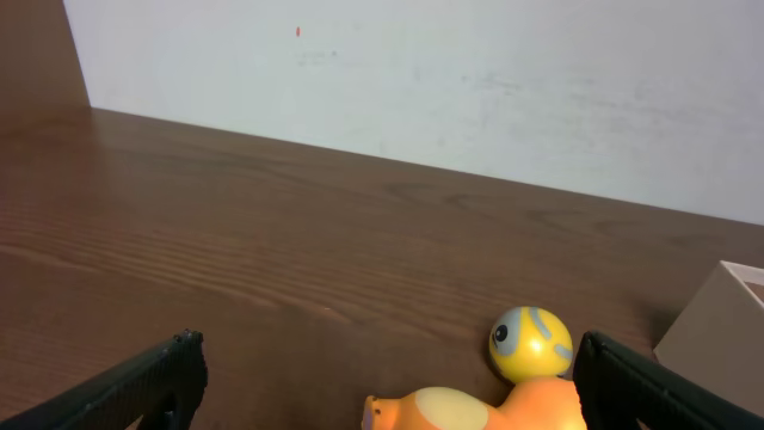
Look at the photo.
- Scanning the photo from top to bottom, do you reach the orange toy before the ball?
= no
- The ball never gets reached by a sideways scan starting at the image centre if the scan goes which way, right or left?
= left
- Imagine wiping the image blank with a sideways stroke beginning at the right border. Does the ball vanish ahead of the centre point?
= yes
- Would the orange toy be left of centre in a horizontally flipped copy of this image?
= yes
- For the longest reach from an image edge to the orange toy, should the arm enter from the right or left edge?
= left
